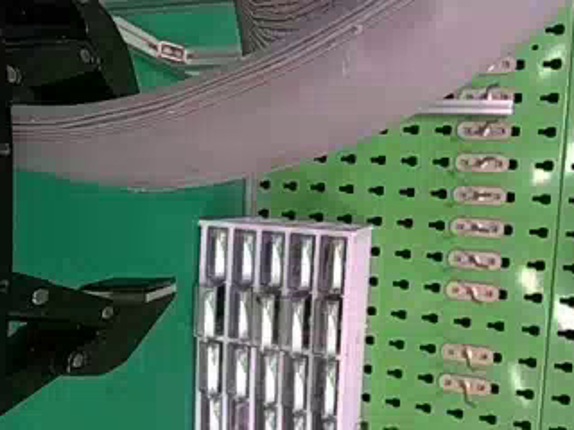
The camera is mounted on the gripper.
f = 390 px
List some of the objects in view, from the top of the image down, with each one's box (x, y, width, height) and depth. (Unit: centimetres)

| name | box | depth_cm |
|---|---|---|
| green pegboard | [257, 9, 315, 421] | 61.5 |
| metal pegboard hook | [477, 120, 20, 18] | 59.0 |
| metal pegboard hook | [448, 249, 56, 22] | 59.5 |
| metal pegboard hook | [443, 344, 52, 27] | 60.0 |
| metal pegboard hook | [439, 374, 56, 33] | 60.3 |

